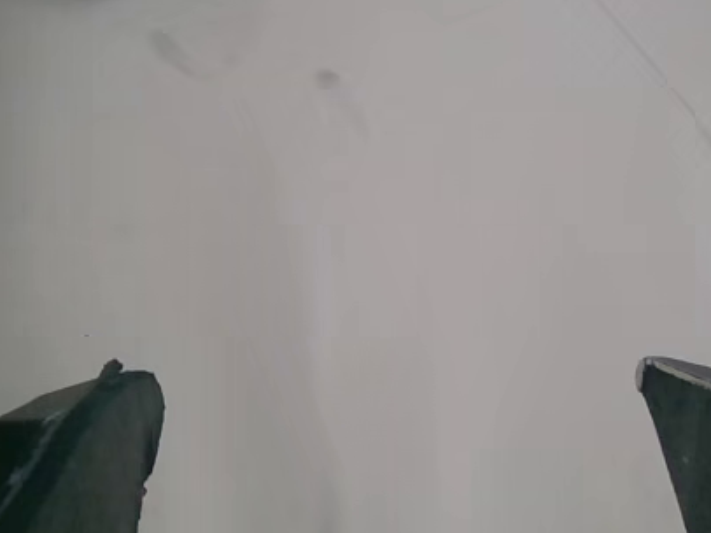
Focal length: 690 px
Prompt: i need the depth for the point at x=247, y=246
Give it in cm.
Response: About 19.1cm.

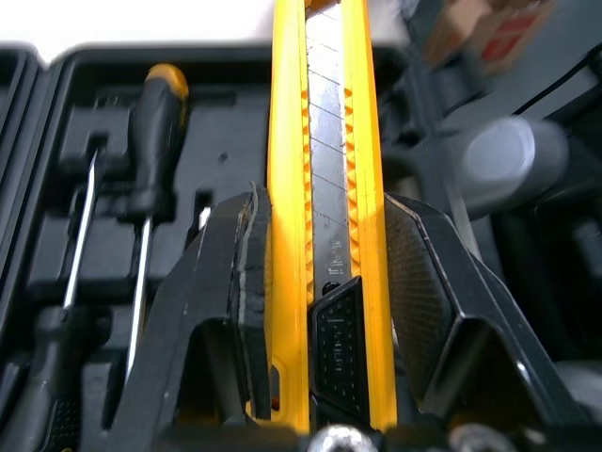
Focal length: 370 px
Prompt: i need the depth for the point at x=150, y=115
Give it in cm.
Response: About 16.0cm.

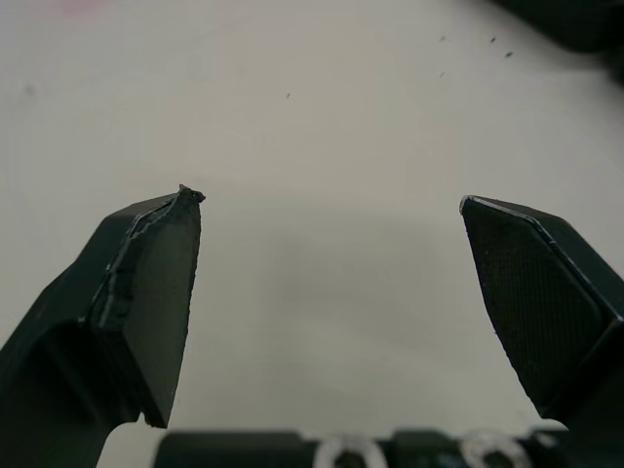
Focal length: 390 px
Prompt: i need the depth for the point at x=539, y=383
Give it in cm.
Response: About 6.9cm.

